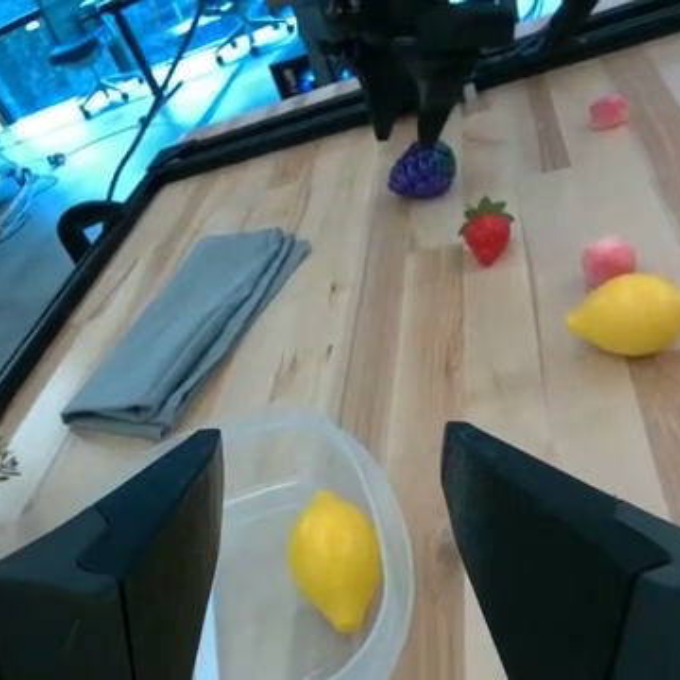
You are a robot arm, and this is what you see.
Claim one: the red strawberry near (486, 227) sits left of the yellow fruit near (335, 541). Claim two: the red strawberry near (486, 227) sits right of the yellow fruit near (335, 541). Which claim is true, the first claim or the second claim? the second claim
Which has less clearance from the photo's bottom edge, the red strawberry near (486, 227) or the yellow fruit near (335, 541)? the yellow fruit
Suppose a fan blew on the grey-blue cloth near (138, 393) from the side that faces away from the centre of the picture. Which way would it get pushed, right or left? right
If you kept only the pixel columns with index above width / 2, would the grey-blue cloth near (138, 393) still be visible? no
